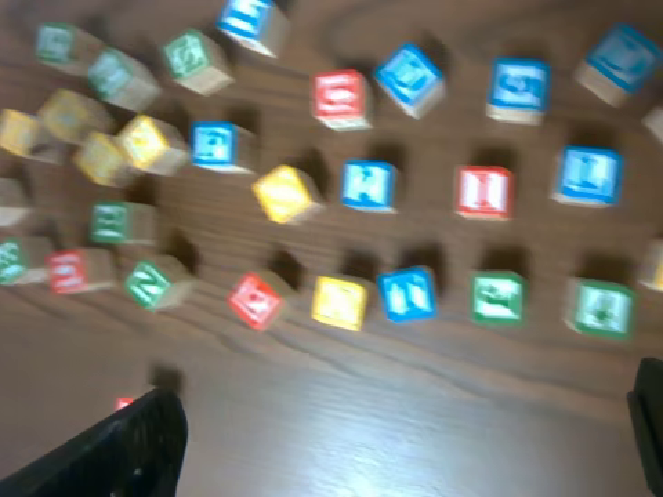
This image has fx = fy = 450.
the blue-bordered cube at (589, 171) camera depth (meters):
0.266
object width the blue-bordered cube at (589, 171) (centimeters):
3.5
